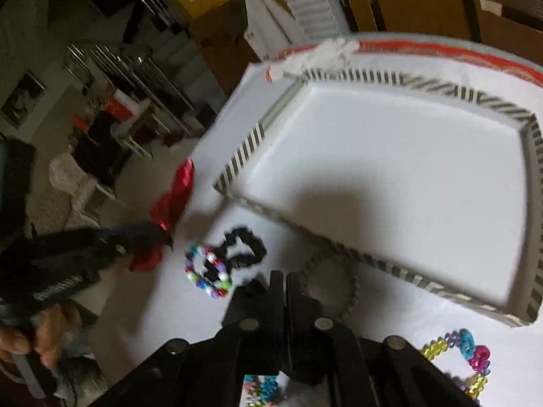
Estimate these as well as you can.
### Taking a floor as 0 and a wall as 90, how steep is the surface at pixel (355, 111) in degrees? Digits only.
1

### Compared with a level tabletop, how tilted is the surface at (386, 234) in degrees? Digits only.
0

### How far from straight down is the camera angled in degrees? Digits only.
41

